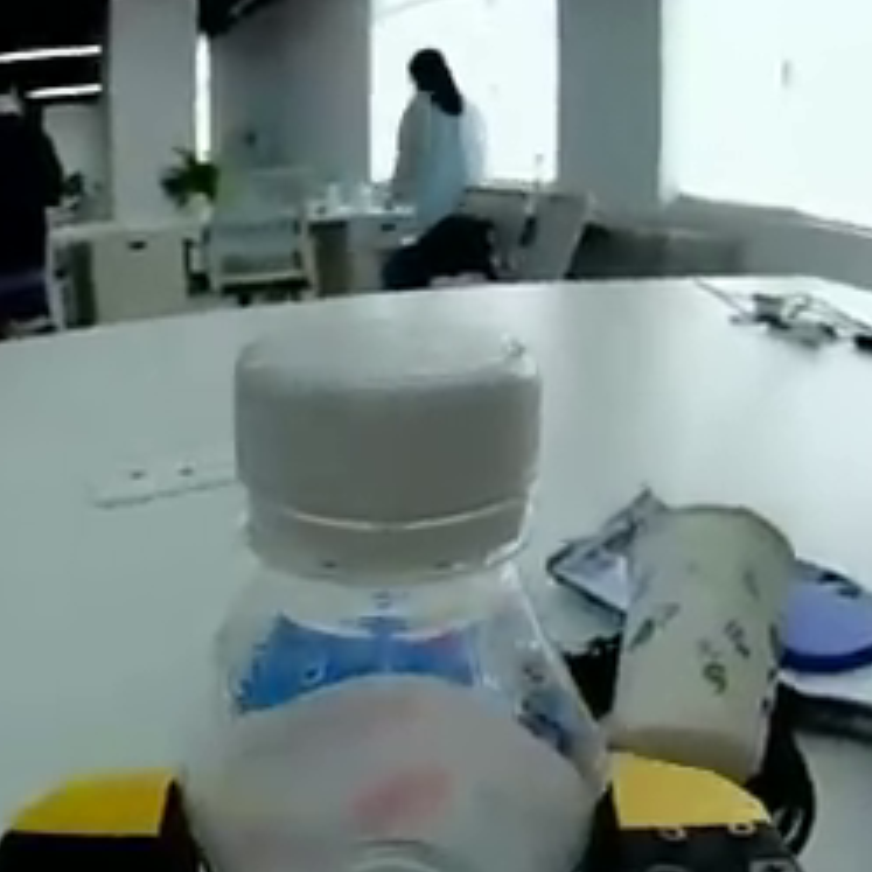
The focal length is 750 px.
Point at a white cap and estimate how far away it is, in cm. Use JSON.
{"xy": [386, 421], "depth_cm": 7.0}
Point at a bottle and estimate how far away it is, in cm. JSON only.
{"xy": [397, 765], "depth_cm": 7.8}
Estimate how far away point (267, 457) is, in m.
0.075
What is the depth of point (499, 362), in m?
0.074
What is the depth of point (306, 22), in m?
4.843
